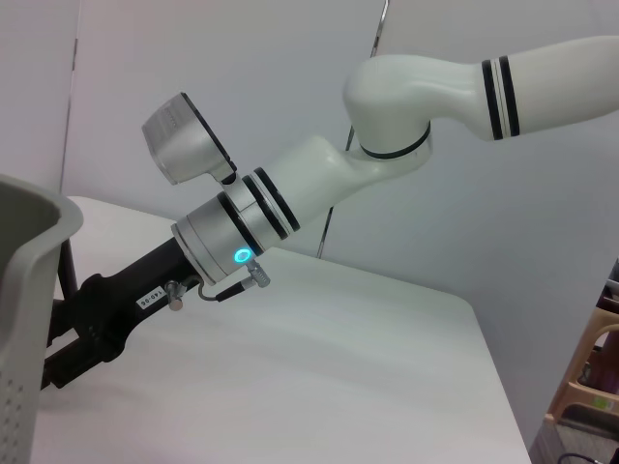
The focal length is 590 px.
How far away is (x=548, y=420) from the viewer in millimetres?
1940

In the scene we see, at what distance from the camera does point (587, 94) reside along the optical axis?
1.216 feet

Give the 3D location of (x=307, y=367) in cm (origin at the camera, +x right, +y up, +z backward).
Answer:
(0.3, -12.3, -54.9)

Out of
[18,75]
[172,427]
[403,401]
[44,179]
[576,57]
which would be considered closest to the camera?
[576,57]

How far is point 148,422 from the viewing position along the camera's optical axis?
0.431 meters

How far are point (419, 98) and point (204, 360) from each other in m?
0.291

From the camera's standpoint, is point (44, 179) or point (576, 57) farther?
point (44, 179)

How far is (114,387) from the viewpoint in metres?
0.459

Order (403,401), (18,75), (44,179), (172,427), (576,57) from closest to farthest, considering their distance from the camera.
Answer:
(576,57)
(172,427)
(403,401)
(18,75)
(44,179)

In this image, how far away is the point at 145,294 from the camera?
419 millimetres

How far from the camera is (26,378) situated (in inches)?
10.55

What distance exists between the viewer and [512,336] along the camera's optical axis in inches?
33.04

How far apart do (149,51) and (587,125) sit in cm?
56.8

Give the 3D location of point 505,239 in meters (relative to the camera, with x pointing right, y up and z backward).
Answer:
(0.272, -0.004, -0.798)

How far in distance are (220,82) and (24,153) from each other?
0.858 feet

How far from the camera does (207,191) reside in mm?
821

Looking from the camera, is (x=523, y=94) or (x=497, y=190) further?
(x=497, y=190)

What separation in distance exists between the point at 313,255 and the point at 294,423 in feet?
1.252

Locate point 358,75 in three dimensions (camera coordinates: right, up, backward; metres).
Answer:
(0.037, 0.107, -0.395)

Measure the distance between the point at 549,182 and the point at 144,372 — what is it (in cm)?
56.4

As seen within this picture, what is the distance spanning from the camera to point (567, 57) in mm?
370

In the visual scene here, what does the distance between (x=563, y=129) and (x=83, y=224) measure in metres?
0.613

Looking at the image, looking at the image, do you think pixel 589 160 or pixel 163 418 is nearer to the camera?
pixel 163 418
